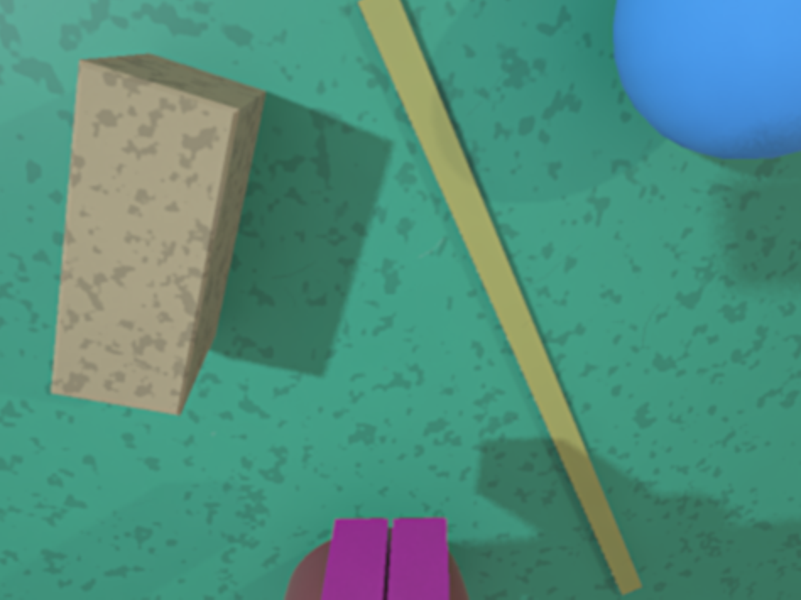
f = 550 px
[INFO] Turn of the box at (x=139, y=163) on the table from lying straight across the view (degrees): 73
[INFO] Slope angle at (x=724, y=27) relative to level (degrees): 50
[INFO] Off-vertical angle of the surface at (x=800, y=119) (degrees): 53
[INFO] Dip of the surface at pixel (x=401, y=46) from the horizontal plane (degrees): 0
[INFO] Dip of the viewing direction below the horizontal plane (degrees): 64
